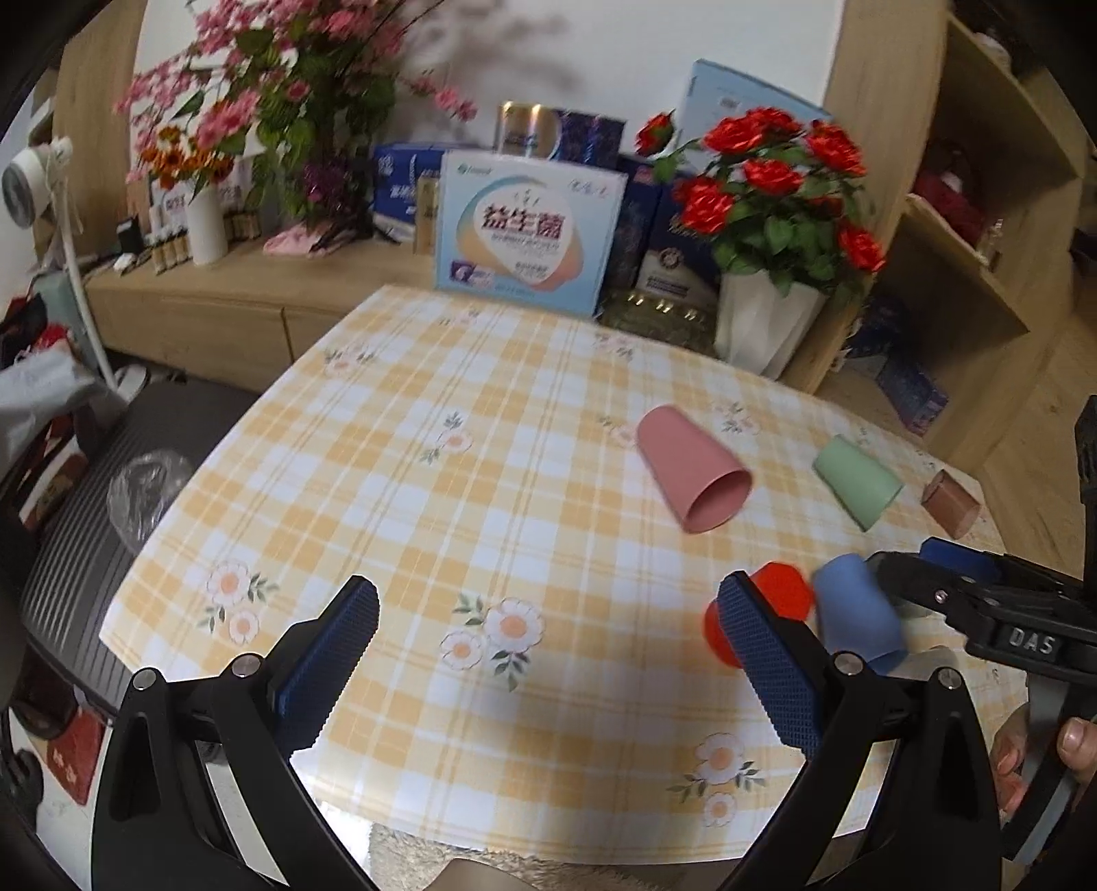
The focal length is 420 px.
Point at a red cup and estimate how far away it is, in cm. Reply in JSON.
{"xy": [703, 480], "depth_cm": 30.5}
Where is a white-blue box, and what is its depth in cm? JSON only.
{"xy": [523, 227], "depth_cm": 57.0}
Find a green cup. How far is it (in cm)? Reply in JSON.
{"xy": [858, 480], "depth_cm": 37.2}
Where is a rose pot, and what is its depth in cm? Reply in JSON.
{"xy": [763, 326], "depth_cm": 53.2}
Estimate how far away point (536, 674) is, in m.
0.24
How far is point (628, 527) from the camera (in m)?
0.34
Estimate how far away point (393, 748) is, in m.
0.19
